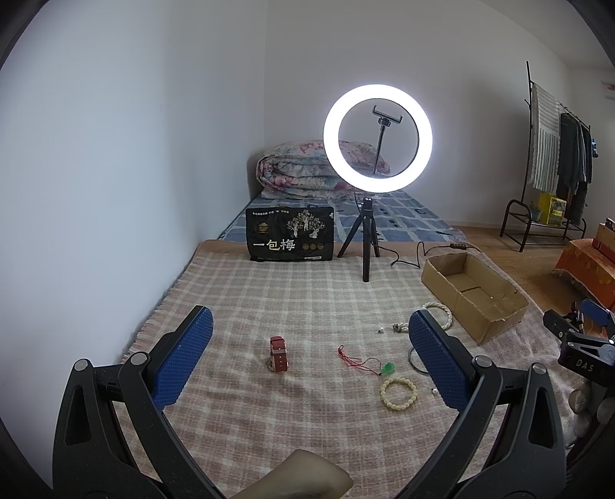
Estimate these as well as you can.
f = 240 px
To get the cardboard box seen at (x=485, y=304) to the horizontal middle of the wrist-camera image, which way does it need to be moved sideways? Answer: left
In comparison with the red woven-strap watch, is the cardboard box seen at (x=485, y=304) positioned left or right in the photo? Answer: right
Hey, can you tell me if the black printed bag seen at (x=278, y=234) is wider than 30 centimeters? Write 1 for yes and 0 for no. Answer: 0
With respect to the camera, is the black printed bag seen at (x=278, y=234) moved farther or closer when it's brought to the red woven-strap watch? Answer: closer
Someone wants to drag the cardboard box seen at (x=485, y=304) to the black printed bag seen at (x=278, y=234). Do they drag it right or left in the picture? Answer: left
